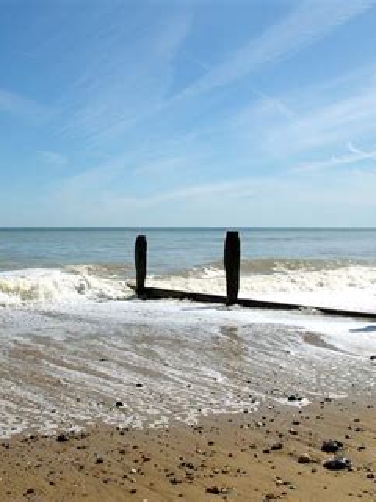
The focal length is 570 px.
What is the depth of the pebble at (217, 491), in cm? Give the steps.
Edge pixels: (206, 489), (228, 492)
Real span ≈ 14.2 cm
Apparent span = √((228 - 206)² + (492 - 489)²) = 22 px
Distance from the camera = focal length · real span / apparent span = 570 · 14.2 / 22 = 367.9 cm
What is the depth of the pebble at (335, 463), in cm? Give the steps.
Edge pixels: (322, 465), (351, 463)
Real span ≈ 19.7 cm
Apparent span = √((351 - 322)² + (465 - 463)²) = 29 px
Distance from the camera = focal length · real span / apparent span = 570 · 19.7 / 29 = 387.2 cm
